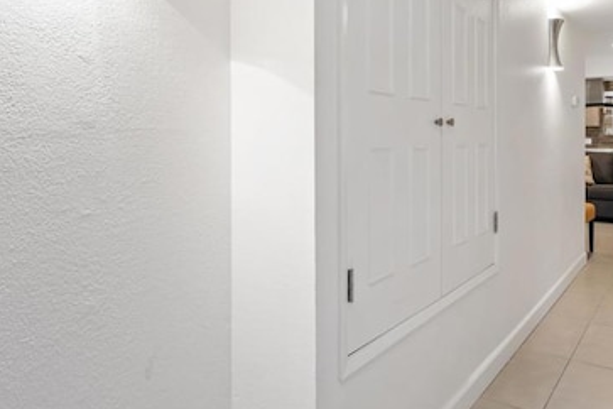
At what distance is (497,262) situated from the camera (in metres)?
2.38

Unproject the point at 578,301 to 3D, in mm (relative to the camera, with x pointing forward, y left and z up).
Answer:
(3337, -1953, -700)

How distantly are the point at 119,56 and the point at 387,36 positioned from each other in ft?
2.59

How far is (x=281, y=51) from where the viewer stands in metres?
1.33

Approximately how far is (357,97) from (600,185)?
621cm

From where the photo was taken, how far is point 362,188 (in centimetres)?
149

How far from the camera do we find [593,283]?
3.70m

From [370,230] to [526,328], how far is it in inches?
71.0

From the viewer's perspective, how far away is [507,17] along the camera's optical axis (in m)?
2.41

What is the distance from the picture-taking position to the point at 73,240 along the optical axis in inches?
46.7

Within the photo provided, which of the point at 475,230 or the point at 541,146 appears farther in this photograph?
the point at 541,146

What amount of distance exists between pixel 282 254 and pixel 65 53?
27.6 inches

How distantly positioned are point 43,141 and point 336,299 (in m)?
0.80

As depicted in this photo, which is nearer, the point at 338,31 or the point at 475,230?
the point at 338,31

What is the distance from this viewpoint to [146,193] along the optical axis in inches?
51.5

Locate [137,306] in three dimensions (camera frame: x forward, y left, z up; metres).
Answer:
(1.32, 0.40, -0.24)

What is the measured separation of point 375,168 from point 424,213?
37 centimetres

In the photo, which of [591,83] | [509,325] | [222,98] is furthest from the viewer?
[591,83]

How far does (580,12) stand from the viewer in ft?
11.5

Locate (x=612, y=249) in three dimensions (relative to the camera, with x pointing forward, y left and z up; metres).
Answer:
(4.73, -3.18, -0.48)

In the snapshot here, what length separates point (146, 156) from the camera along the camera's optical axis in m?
1.30

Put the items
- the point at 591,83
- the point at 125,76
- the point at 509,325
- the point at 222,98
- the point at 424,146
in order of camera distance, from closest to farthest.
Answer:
the point at 125,76
the point at 222,98
the point at 424,146
the point at 509,325
the point at 591,83
